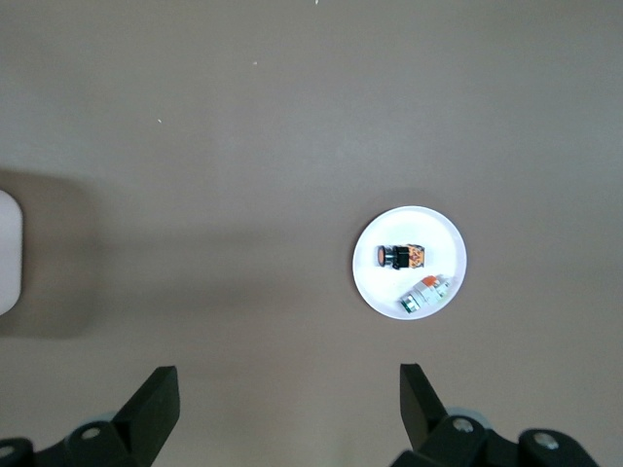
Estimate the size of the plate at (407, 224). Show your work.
True size ≈ 18.3 cm
Edges: (409, 206), (409, 319)
Size in the image = 319 - 206 = 113 px
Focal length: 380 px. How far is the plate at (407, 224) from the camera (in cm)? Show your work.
Distance = focal length * true size / size in the image = 380 * 18.3 / 113 = 61.5 cm
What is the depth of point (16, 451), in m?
0.096
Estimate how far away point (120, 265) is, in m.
0.588
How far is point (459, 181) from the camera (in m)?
0.607
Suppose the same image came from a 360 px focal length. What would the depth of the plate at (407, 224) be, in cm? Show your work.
Distance = focal length * true size / size in the image = 360 * 18.3 / 113 = 58.3 cm
